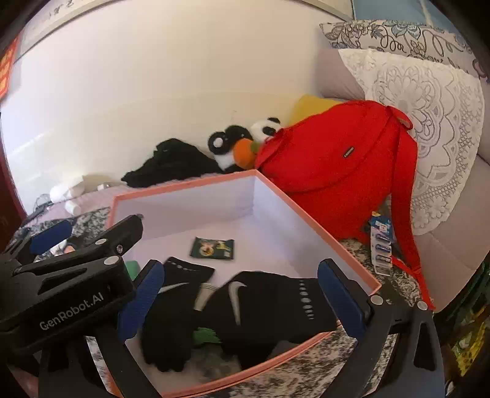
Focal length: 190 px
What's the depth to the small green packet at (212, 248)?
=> 39.4 centimetres, roughly.
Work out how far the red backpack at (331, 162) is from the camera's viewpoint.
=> Maybe 41.4 centimetres.
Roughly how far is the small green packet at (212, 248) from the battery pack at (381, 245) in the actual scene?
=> Around 42.5 centimetres, point to point.
